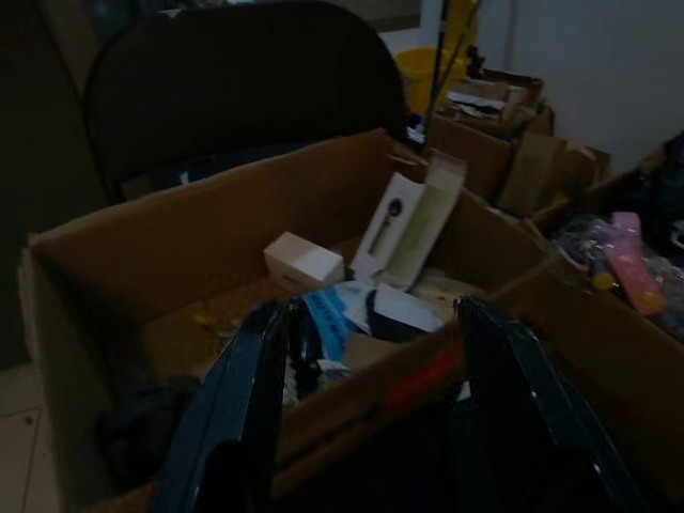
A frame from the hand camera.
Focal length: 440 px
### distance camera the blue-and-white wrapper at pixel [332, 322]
20 in

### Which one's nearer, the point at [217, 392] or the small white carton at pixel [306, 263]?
The point at [217, 392]

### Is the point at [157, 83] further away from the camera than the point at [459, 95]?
No

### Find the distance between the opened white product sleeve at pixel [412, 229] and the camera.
21 in

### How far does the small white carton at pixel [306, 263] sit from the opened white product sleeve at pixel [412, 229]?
5 in

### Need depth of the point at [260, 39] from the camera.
21 in

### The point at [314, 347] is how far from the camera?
19 in

